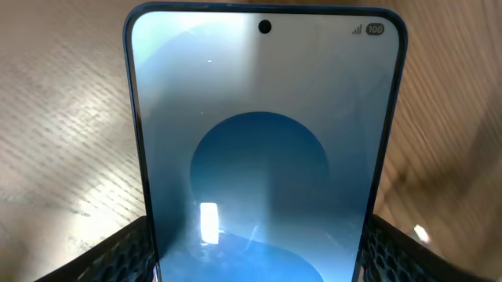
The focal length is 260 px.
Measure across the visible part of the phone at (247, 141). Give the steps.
Physical size ≈ 7.7 cm
Edges: (137, 141), (387, 143)
Apparent size = sqrt((387 - 137)^2 + (143 - 141)^2) = 250 px
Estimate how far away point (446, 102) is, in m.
0.27
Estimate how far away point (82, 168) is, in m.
0.21
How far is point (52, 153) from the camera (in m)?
0.20
